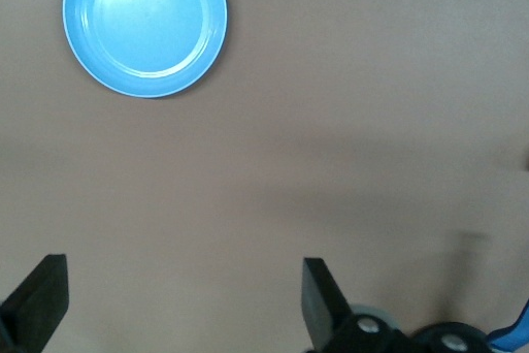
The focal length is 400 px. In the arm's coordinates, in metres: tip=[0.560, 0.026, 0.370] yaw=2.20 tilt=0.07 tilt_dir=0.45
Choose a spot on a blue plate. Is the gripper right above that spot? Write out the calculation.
Blue plate: at (145, 12)
Spot straight below the gripper: (207, 114)
Gap right in the image ≈ -0.073 m
Gap up in the image ≈ 0.130 m
Image right, in the arm's axes = (cos(yaw), sin(yaw)) = (cos(2.20), sin(2.20)) = (-0.589, 0.808)
Image up, in the arm's axes = (-sin(yaw), cos(yaw)) = (-0.808, -0.589)
Move = gap right × image right + gap up × image up = -0.073 × (-0.589, 0.808) + 0.130 × (-0.808, -0.589) = (-0.062, -0.136) m
Goal = tip + move = (0.560, 0.026) + (-0.062, -0.136) = (0.498, -0.110) m
Length of the move = √((-0.062)² + (-0.136)²) = 0.149 m
Lined up (within 0.02 m)? 0.149 ≥ 0.02, so no
